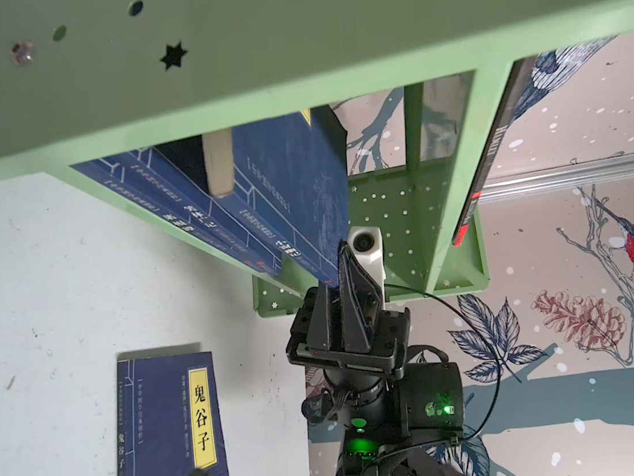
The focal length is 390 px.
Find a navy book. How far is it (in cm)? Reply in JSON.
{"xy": [141, 175], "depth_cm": 15.7}
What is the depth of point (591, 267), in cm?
83.6
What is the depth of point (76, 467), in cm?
26.6
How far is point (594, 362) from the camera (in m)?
0.78
